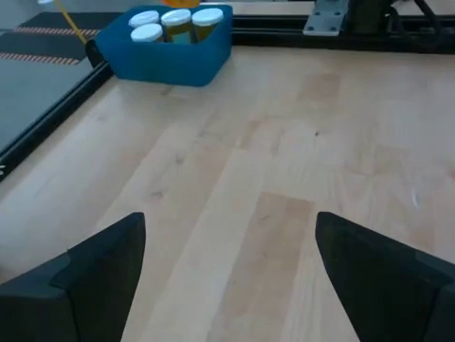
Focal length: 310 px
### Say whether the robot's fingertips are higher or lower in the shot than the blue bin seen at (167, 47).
Lower.

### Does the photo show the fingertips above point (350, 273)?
Yes.

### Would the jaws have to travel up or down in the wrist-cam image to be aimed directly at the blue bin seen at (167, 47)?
Up.

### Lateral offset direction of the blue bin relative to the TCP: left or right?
Left.

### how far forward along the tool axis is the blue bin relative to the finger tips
33.8 cm.

